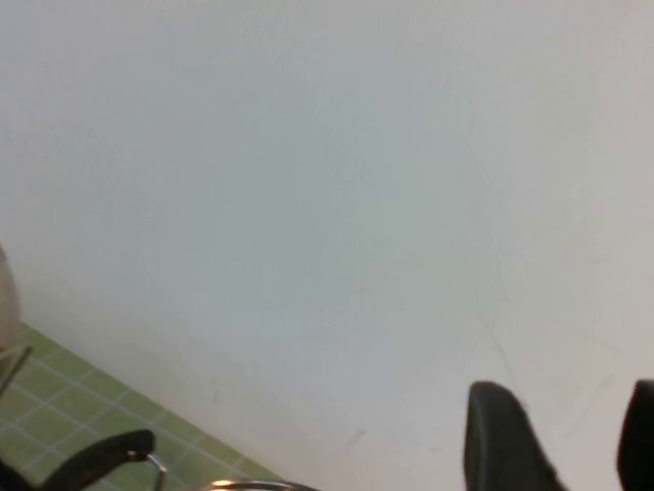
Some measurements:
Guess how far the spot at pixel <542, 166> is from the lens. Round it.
About 16 inches.

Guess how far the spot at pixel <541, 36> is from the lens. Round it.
About 15 inches.

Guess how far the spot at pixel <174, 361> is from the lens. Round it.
About 25 inches.

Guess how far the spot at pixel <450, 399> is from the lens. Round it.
About 20 inches.

